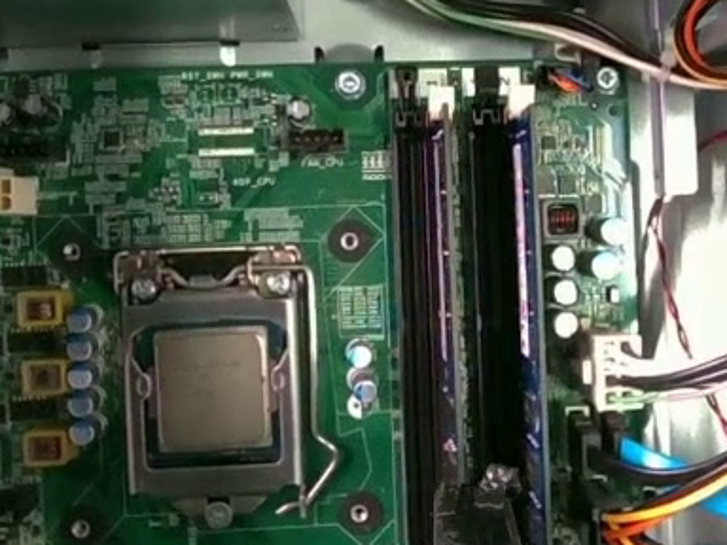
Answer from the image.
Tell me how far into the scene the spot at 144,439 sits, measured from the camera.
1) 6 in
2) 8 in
2
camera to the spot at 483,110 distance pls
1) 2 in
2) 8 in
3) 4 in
2
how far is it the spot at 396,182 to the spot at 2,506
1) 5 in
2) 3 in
1
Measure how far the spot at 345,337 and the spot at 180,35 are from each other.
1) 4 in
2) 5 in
1
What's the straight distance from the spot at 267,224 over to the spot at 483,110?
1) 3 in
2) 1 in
1
